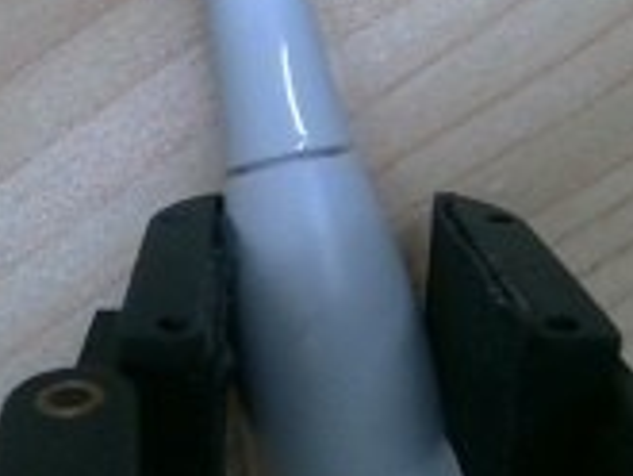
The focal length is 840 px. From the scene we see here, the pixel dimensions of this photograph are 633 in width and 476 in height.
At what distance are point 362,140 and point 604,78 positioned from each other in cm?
3.4

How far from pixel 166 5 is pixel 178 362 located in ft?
0.193

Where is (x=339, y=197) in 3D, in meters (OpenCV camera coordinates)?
(0.002, -0.004, 0.088)

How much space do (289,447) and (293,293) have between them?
1.6 centimetres

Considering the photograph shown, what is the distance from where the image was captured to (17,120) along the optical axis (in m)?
0.110

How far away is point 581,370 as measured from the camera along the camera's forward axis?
0.073 metres

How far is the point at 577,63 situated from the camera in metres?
0.117

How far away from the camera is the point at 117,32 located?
0.111m

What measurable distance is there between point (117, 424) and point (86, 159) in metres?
0.053

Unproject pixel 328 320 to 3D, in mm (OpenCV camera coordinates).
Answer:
(1, 8, 85)

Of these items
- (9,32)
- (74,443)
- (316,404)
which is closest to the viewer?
(74,443)

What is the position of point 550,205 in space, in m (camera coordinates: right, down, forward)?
(0.031, -0.005, 0.117)

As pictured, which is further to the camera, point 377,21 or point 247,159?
point 377,21

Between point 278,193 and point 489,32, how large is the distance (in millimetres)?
46

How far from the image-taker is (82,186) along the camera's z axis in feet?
0.362

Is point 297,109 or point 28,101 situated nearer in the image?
point 297,109

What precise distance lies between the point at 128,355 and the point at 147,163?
0.045 metres

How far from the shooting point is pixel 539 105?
0.116m

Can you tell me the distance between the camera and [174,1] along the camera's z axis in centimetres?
11.2

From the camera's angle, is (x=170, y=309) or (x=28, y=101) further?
(x=28, y=101)

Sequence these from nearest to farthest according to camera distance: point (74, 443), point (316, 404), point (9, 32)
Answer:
point (74, 443) < point (316, 404) < point (9, 32)

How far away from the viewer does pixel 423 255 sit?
112 millimetres

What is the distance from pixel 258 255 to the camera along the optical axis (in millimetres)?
88
